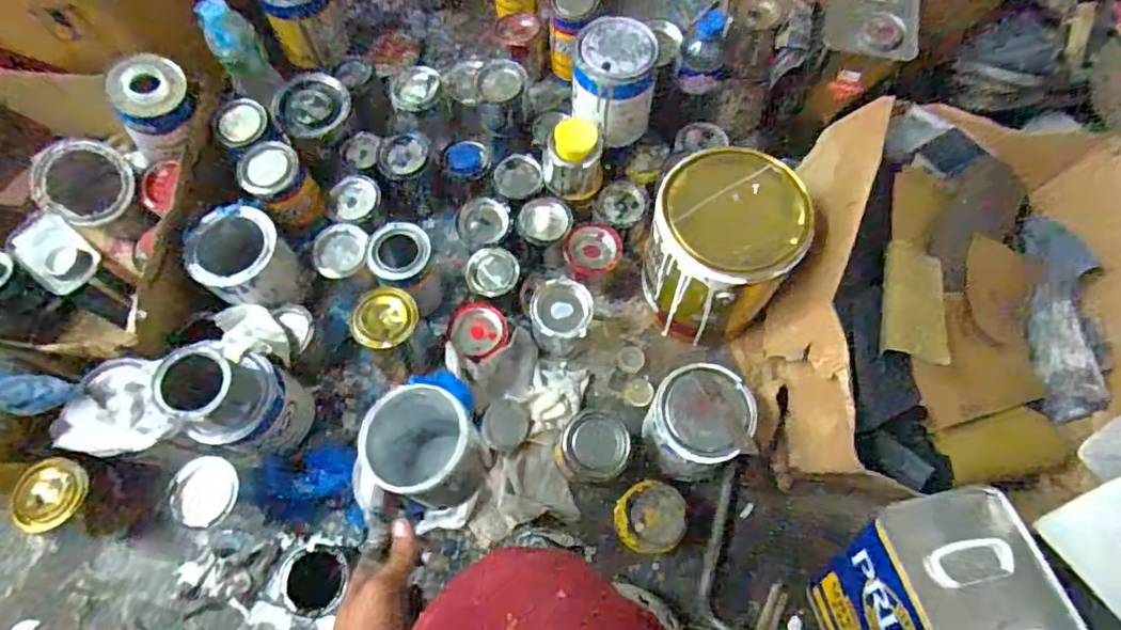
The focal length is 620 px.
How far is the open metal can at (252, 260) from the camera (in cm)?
78.3
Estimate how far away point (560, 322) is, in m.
0.75
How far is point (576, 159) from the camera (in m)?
0.77
